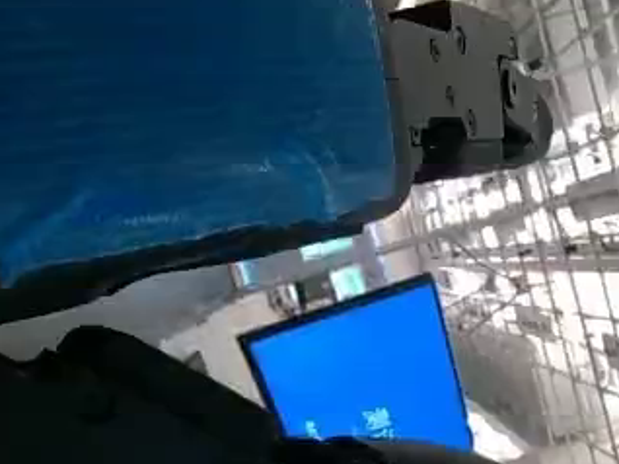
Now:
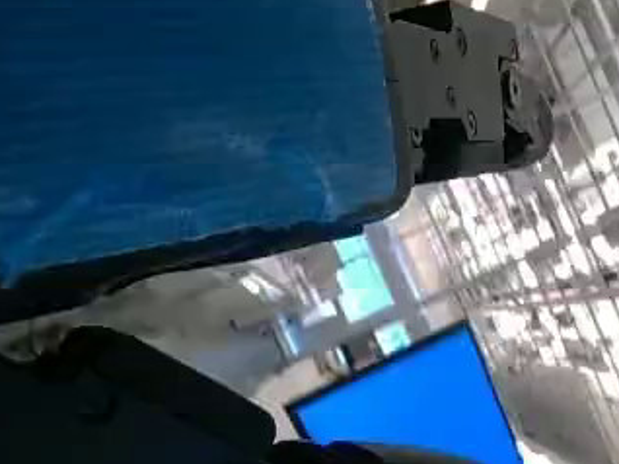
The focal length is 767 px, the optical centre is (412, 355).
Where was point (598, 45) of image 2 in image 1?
[592, 14]
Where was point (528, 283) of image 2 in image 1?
[489, 244]
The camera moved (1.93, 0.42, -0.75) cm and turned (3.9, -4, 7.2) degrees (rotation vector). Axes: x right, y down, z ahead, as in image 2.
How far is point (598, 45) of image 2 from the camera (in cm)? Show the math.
Match in image 1: (592, 14)
Lens distortion: small
With the camera's turn undone = (592, 14) rotated by (-3.9, 4, -7.2) degrees = (603, 47)
Shift in x = 603 − 598 = 5 px, too small to triangulate
Estimated depth ≈ 442.5 cm
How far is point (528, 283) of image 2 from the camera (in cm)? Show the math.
Match in image 1: (489, 244)
Lens distortion: small
With the camera's turn undone = (489, 244) rotated by (-3.9, 4, -7.2) degrees = (531, 284)
Shift in x = 531 − 528 = 3 px, too small to triangulate
Estimated depth ≈ 617.7 cm
